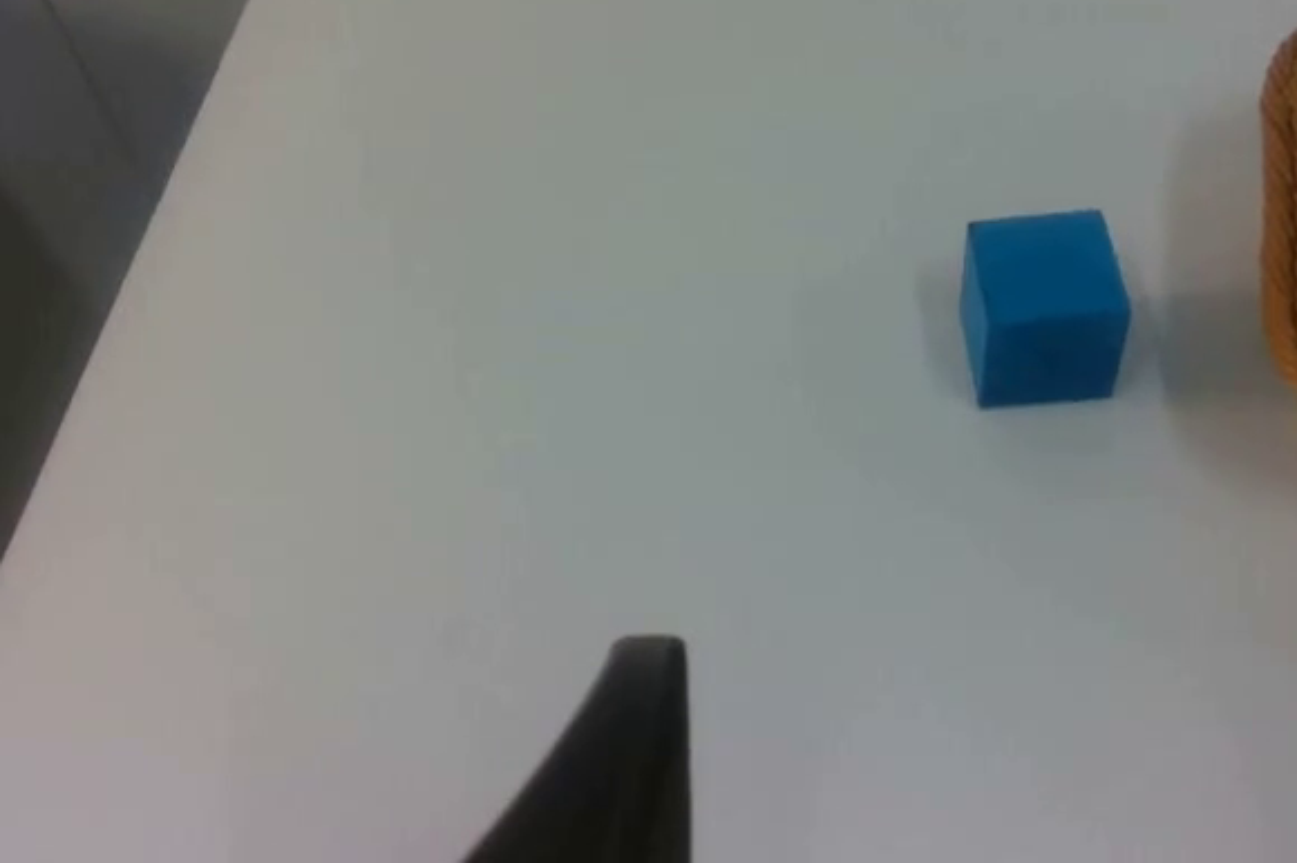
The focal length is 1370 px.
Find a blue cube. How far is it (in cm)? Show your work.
Pixel: (1045, 298)
Edge pixels: (1035, 217), (1053, 402)
Apparent span = √((1053 − 1035)² + (402 − 217)²) = 186 px
Real span ≈ 6.7 cm
Distance from the camera = focal length × real span / apparent span = 1370 × 6.7 / 186 = 49.3 cm
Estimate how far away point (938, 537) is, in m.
0.471
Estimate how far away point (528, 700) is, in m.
0.443
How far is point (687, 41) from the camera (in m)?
0.660
